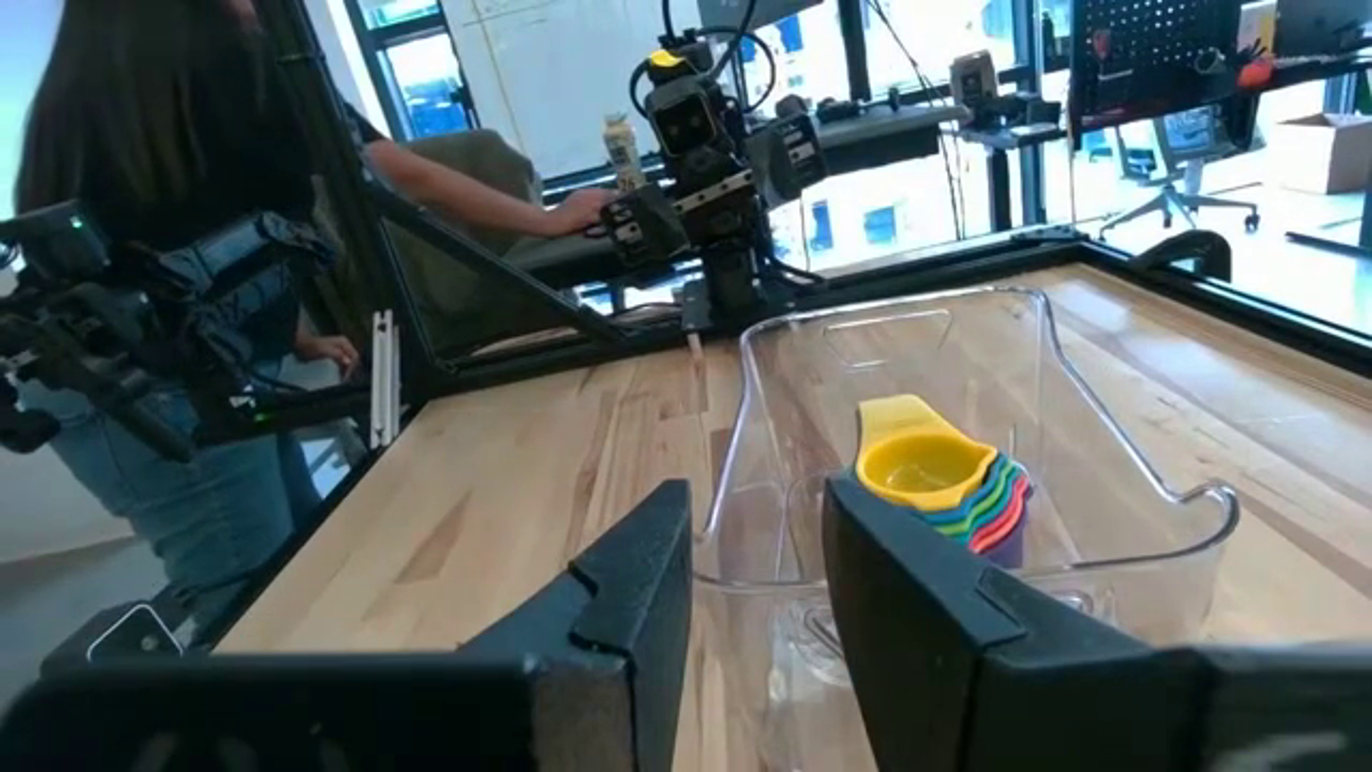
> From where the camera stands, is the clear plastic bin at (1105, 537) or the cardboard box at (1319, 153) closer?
the clear plastic bin
